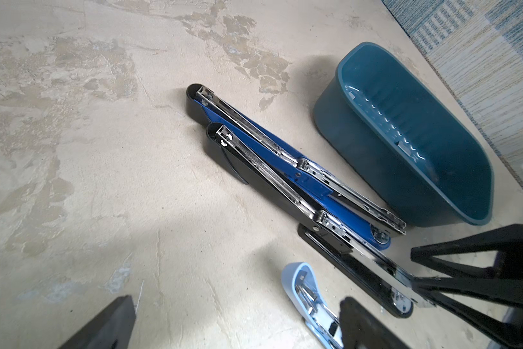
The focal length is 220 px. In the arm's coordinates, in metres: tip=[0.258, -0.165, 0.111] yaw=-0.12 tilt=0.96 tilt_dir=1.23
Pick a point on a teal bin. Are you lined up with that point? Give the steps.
Teal bin: at (385, 122)
Where the gripper would land if lowered vertically: (196, 306)
Error right in the picture ~ 0.298 m
Error up in the picture ~ 0.252 m
Picture right, in the arm's axes = (cos(yaw), sin(yaw)) = (cos(-0.12), sin(-0.12)) = (0.993, -0.120)
Picture up, in the arm's axes = (-sin(yaw), cos(yaw)) = (0.120, 0.993)
Move = error right * picture right + error up * picture up = 0.298 * (0.993, -0.120) + 0.252 * (0.120, 0.993) = (0.326, 0.214) m
Target = tip + move = (0.258, -0.165) + (0.326, 0.214) = (0.584, 0.049) m
Length of the move = sqrt(0.326**2 + 0.214**2) = 0.390 m
Lined up (within 0.02 m)? 0.390 >= 0.02, so no
